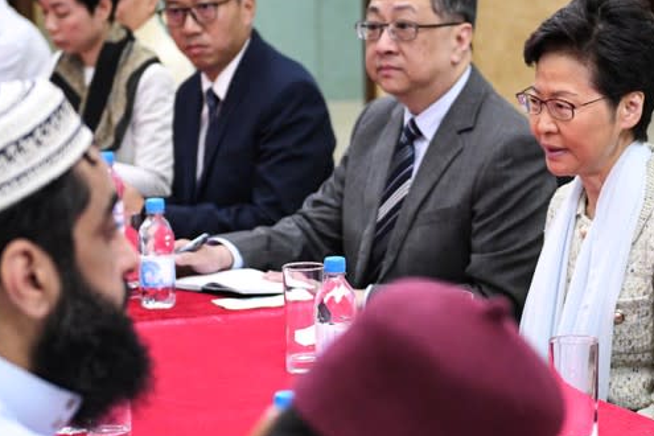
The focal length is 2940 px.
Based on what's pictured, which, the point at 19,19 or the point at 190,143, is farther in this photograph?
the point at 19,19

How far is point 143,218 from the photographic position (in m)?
8.26

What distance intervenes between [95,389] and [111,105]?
275 inches

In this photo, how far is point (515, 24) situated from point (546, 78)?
6052 mm

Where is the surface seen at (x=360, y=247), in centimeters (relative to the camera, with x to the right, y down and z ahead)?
(8, 7, 732)

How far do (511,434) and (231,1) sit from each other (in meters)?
7.30

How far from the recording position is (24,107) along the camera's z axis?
2.82m

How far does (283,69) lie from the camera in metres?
8.73

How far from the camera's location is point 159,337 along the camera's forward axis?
594cm

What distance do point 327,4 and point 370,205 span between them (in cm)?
1246

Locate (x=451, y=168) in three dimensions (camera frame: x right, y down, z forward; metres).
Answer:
(0.29, -0.12, 6.94)

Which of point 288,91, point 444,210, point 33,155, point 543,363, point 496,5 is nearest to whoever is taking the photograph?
point 543,363

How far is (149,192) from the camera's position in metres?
9.42

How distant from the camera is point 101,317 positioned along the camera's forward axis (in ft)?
9.53

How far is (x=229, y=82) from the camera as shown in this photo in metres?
8.81

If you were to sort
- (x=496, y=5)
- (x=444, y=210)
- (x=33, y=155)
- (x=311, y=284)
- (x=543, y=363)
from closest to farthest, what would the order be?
(x=543, y=363), (x=33, y=155), (x=311, y=284), (x=444, y=210), (x=496, y=5)

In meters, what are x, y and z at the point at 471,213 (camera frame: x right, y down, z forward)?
(0.34, -0.01, 6.90)

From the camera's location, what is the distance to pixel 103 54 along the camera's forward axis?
10.1 metres

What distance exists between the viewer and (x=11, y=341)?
283 centimetres

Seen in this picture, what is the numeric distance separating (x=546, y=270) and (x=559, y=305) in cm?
8

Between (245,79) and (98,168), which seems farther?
(245,79)

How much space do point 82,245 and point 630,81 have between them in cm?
308
